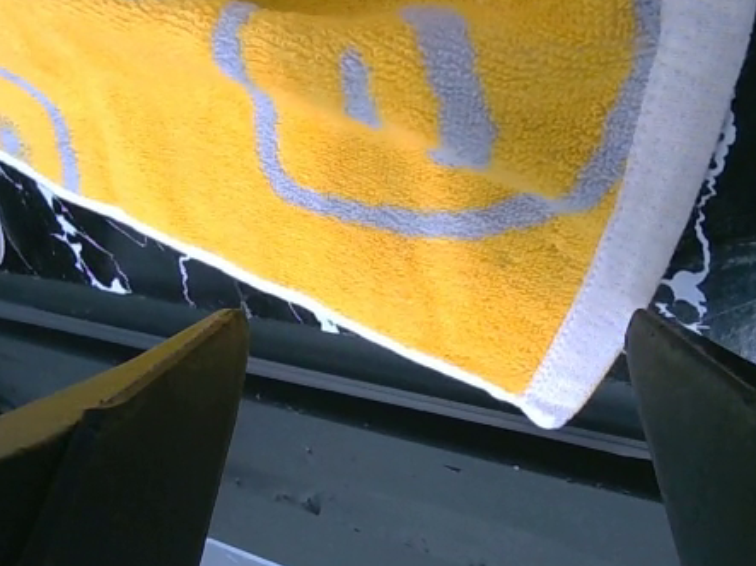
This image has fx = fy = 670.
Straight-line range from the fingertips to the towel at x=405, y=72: 5.6 centimeters.
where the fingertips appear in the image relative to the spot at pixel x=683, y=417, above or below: Above.
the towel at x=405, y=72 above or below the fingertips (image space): Above.
